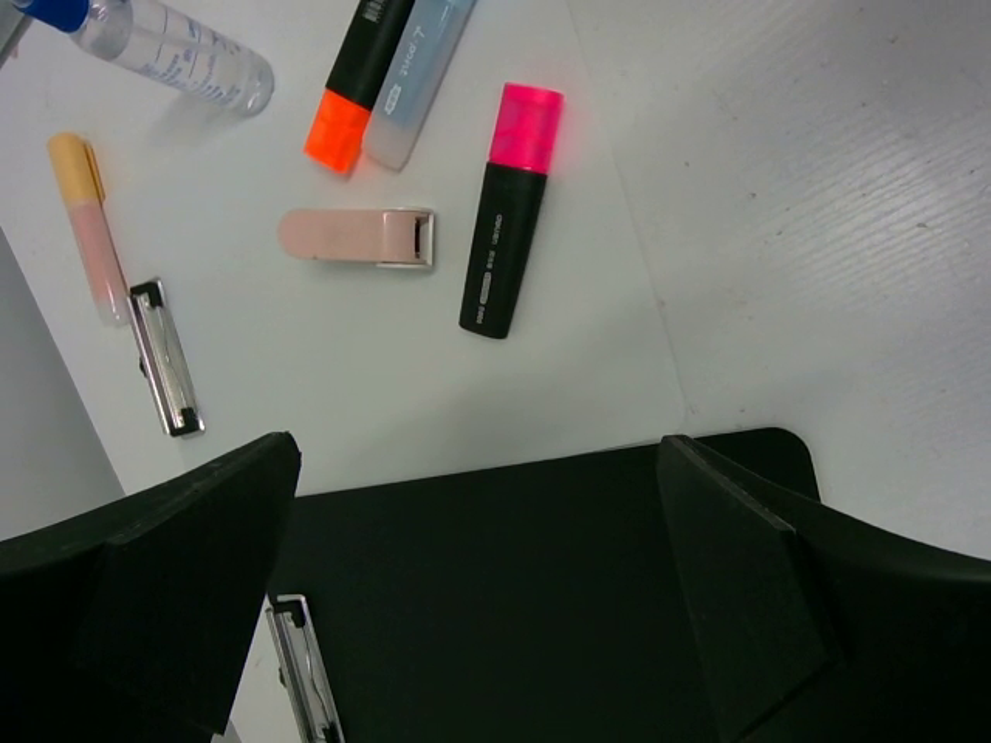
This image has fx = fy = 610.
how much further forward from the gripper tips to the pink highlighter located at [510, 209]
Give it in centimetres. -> 13.1
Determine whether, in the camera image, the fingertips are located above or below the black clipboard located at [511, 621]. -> above
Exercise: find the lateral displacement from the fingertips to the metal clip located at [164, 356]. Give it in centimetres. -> 20.0 left
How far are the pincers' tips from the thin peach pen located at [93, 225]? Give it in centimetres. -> 34.5
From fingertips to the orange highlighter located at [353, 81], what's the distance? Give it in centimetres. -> 20.3
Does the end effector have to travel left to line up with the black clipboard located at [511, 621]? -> no
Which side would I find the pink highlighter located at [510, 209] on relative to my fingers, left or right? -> right
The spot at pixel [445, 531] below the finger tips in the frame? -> yes
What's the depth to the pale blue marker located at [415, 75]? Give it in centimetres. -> 26.1
